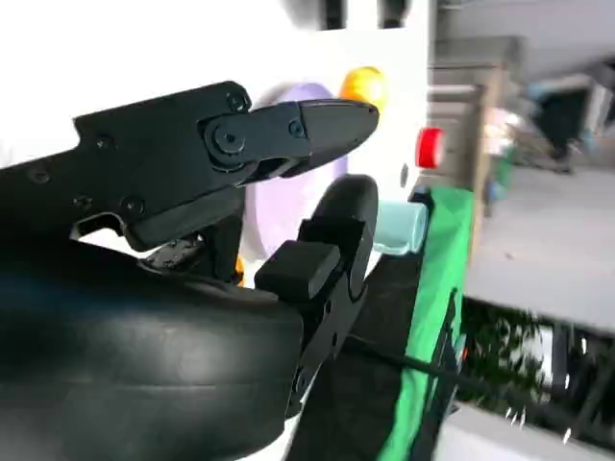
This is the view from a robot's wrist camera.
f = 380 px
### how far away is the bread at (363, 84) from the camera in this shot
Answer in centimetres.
45.9 centimetres

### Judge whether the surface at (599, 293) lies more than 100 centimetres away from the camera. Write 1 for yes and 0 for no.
1

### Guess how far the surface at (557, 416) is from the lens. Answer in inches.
26.1 inches

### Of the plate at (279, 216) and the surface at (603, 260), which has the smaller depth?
the plate at (279, 216)

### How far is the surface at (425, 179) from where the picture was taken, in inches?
80.5 inches

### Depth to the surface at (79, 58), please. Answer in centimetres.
19.7 centimetres

